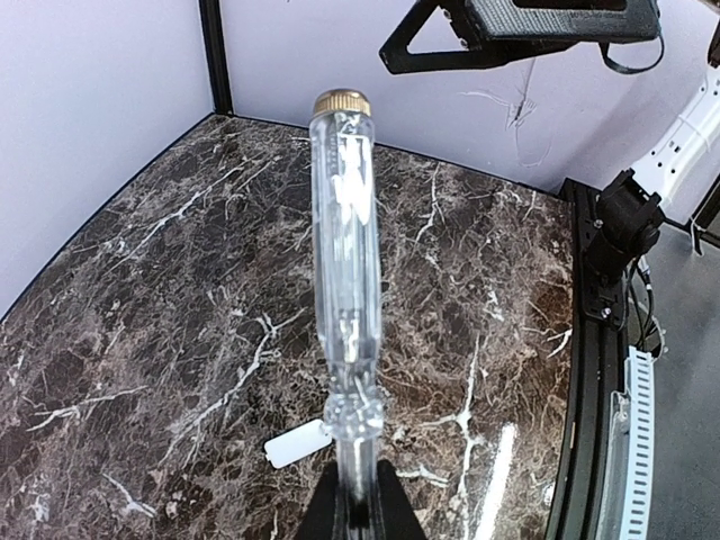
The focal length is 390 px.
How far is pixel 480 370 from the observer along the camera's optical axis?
1.258 ft

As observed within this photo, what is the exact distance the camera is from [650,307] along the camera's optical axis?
42.2cm

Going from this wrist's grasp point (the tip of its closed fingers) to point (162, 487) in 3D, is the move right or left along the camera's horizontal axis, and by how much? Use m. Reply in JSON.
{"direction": "left", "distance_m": 0.178}

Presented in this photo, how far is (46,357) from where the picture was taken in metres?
0.365

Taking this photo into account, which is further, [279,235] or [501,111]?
[501,111]

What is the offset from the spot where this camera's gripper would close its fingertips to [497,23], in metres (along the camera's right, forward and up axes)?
(0.043, 0.004, 0.131)

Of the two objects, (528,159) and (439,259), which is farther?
(528,159)

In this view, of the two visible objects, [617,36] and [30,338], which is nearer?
[617,36]

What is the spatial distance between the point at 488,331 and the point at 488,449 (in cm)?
13.7

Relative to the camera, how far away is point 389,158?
2.053ft

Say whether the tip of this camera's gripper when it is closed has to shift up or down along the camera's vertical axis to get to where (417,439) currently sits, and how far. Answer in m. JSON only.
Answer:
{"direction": "down", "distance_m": 0.104}

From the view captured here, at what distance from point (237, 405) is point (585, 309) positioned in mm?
421

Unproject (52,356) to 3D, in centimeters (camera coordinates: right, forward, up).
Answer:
(-36.4, 36.6, -10.3)

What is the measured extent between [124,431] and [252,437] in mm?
138

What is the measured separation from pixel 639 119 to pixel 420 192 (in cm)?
41.4

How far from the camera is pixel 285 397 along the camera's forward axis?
1.184ft

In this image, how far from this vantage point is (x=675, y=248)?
516mm

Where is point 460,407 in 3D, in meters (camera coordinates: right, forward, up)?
(0.110, 0.358, -0.135)

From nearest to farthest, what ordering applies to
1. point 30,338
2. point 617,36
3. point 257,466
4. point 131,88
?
point 617,36, point 257,466, point 30,338, point 131,88

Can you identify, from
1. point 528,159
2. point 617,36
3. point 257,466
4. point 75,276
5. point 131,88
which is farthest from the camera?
point 528,159

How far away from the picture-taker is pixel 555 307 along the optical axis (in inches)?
17.20

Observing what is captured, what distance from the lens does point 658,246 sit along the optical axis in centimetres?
51.5

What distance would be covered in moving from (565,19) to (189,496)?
1.349ft

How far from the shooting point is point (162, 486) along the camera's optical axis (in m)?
0.293

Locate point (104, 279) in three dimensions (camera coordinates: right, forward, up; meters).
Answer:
(-0.329, 0.444, -0.011)

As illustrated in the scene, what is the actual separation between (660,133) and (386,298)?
0.561m

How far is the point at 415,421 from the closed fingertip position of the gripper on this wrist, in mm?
279
